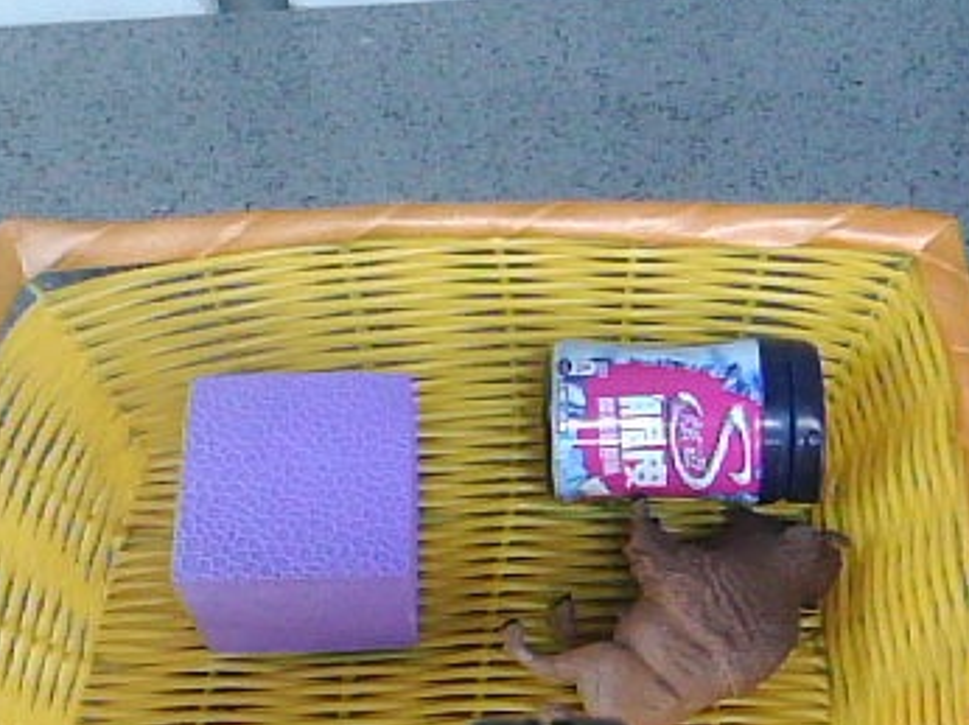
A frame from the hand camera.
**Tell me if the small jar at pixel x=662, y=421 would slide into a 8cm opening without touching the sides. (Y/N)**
Y

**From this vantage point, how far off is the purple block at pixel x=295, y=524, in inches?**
Approximately 14.0in.

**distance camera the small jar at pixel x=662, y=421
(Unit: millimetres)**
388mm from the camera.

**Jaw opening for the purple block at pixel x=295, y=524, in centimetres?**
Close to 6.1cm.

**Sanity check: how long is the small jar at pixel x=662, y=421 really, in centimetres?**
About 7.7cm.

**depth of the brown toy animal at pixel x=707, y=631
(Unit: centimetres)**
About 37.0cm from the camera.

